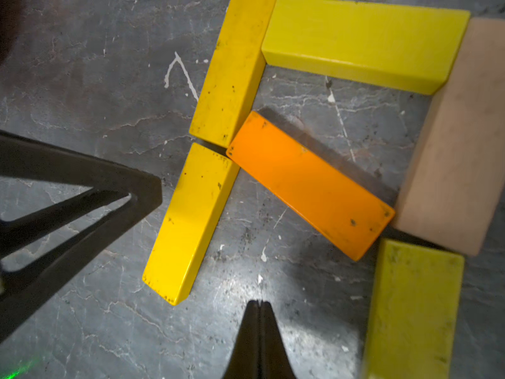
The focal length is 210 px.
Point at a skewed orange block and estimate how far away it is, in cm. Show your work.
Location: (345, 212)
Endpoints: (236, 136), (377, 237)
Apparent size = sqrt((377 - 236)^2 + (237 - 136)^2) = 173 px
Actual size: about 8.7 cm
Distance = focal length * actual size / apparent size = 210 * 8.7 / 173 = 10.6 cm
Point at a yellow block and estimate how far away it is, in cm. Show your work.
Location: (210, 171)
Endpoints: (160, 295), (217, 153)
Apparent size = sqrt((217 - 160)^2 + (295 - 153)^2) = 153 px
Actual size: about 8.9 cm
Distance = focal length * actual size / apparent size = 210 * 8.9 / 153 = 12.2 cm
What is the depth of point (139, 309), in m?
0.154
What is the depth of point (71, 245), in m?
0.086
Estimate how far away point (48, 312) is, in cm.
18.5
